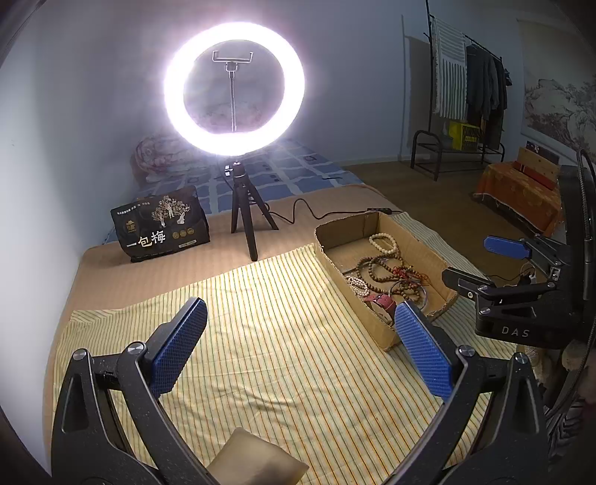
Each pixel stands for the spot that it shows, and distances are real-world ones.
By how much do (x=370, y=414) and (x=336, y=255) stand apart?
0.308 m

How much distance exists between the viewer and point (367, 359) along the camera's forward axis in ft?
0.915

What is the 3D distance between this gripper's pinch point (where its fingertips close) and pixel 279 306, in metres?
0.257

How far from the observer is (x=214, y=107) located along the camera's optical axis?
35.5cm

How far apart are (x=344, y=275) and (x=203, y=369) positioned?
293 mm

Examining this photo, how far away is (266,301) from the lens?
38.1 cm

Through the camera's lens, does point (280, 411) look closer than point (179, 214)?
Yes

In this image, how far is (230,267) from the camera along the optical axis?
0.460 meters

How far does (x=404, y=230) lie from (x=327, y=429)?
1.225 feet

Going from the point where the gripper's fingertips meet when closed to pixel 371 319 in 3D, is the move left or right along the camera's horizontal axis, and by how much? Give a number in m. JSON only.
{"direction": "right", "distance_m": 0.099}

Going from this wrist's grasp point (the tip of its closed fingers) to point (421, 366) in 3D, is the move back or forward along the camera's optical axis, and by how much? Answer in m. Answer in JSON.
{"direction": "back", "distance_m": 0.058}

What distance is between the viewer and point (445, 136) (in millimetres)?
1602

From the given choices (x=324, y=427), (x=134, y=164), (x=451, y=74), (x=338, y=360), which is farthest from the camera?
(x=451, y=74)

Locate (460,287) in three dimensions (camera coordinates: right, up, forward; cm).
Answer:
(12.9, -4.2, 14.6)

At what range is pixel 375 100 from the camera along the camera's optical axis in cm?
168.5

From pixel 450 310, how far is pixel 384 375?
0.575 ft

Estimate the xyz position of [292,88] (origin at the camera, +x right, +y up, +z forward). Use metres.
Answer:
(-0.009, 0.252, 0.339)

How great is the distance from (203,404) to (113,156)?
1.054m

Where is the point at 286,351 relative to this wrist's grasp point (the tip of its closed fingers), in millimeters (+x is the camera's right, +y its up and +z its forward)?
(-17, -133, 169)

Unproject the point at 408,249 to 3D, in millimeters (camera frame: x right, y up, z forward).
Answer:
(219, -29, 419)

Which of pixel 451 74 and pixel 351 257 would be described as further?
pixel 451 74

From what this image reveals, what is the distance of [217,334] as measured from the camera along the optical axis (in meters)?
0.324

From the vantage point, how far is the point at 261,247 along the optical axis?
0.513 meters

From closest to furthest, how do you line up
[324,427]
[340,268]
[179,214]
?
[324,427] → [340,268] → [179,214]

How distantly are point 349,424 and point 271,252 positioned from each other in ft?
1.223

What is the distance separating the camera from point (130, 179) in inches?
36.11

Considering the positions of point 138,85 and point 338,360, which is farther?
point 138,85
